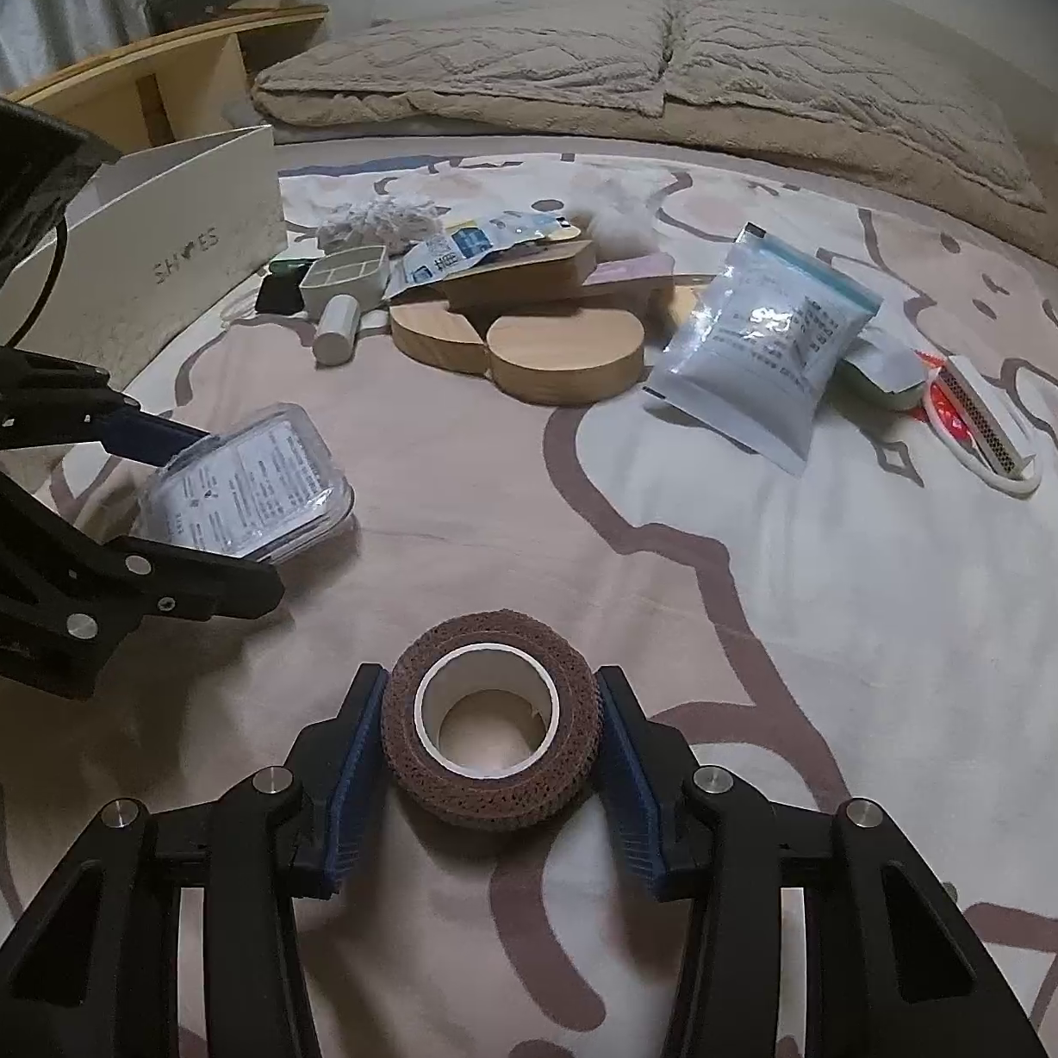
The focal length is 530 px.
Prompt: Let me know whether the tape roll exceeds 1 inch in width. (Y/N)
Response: Y

